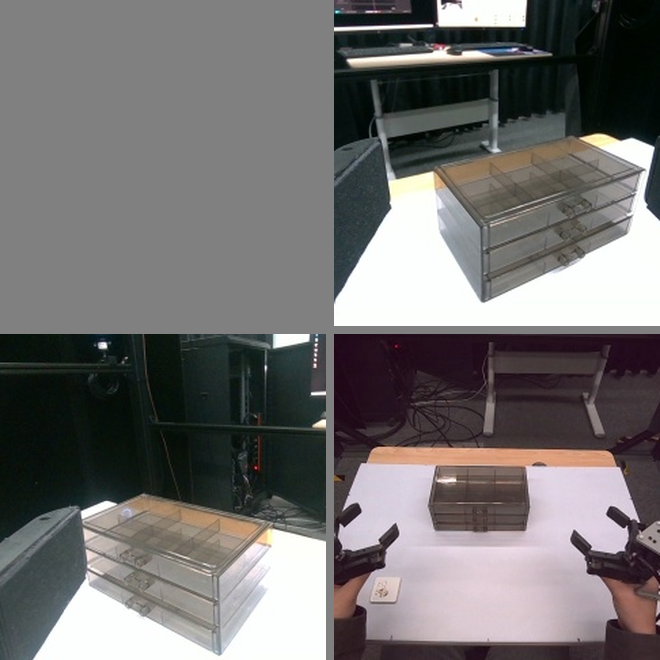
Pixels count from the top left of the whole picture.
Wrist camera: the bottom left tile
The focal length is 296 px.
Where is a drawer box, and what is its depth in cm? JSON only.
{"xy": [174, 561], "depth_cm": 30.8}
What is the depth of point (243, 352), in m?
1.930
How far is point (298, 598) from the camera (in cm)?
39.2
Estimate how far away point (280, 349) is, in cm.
193.2
